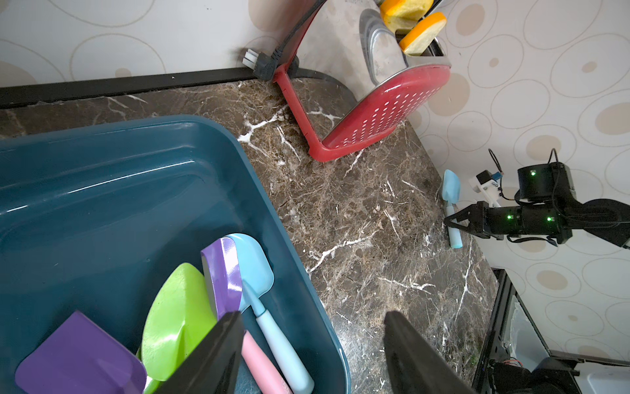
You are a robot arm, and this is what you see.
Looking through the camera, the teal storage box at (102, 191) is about 9 inches away.
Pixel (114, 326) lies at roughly 8 inches from the camera.
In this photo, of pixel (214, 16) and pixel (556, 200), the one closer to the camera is pixel (214, 16).
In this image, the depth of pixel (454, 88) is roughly 24 inches.
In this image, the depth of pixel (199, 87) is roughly 13 inches.
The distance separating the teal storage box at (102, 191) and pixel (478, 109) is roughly 31 inches.
